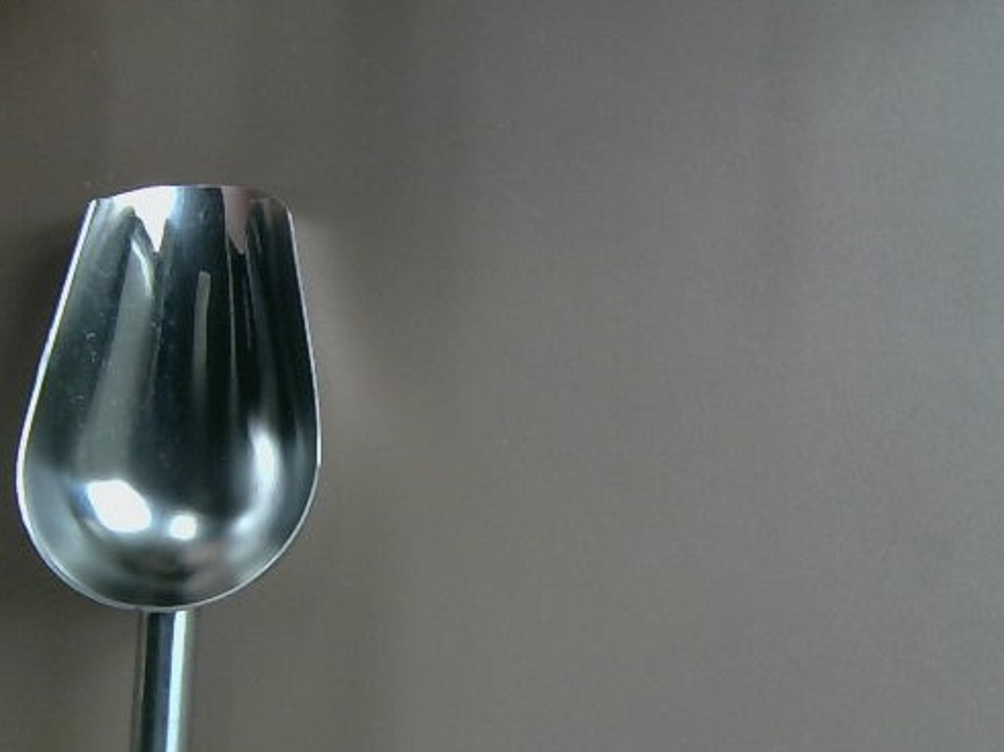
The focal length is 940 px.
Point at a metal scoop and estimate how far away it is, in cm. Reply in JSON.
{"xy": [168, 456], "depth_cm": 32.1}
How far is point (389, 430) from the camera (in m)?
0.34
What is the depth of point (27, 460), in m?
0.31
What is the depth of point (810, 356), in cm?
34.5
